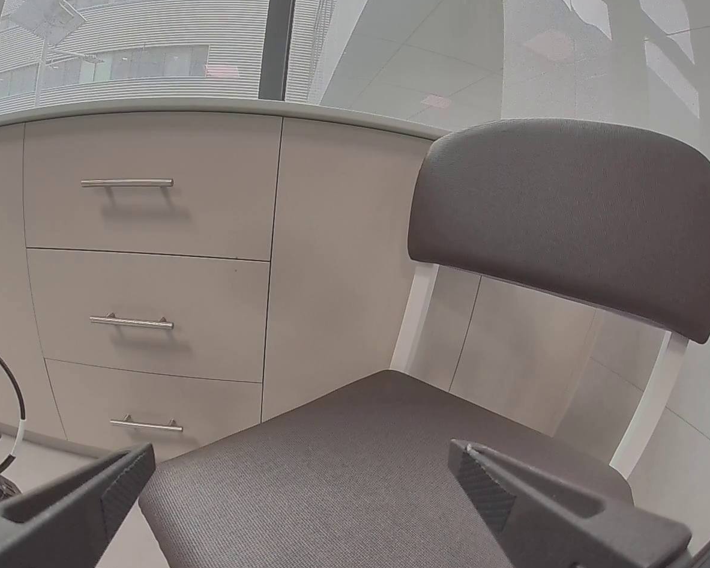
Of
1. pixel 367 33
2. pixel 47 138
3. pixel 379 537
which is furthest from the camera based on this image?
pixel 367 33

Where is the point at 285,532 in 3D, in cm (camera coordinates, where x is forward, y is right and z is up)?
(16.4, -3.9, -16.3)

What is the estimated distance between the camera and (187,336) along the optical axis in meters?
0.467

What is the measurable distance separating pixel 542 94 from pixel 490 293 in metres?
0.760

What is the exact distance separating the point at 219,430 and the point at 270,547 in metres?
0.454

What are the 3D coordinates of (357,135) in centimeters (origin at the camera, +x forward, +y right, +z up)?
(44.7, 0.9, 22.4)

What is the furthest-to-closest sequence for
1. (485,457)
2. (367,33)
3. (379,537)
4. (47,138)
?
(367,33)
(47,138)
(379,537)
(485,457)

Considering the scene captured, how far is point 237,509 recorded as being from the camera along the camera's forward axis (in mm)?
172

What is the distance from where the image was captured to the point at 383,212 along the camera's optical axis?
0.490 m

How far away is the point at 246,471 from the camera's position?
8.21 inches

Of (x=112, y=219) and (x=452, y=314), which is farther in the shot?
(x=452, y=314)

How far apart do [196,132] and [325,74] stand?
593mm

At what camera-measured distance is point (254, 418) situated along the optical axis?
541 mm

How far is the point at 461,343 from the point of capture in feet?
1.944

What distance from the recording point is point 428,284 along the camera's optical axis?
449 mm

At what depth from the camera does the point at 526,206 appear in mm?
345

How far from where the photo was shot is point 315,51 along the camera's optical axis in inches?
30.76

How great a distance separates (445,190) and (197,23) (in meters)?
0.909

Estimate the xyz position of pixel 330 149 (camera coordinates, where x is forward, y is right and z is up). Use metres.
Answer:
(0.443, -0.032, 0.200)

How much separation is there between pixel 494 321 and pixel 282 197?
0.456 m

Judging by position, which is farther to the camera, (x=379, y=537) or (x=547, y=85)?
(x=547, y=85)

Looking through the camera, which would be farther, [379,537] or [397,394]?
[397,394]

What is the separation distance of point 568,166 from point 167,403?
0.717 meters
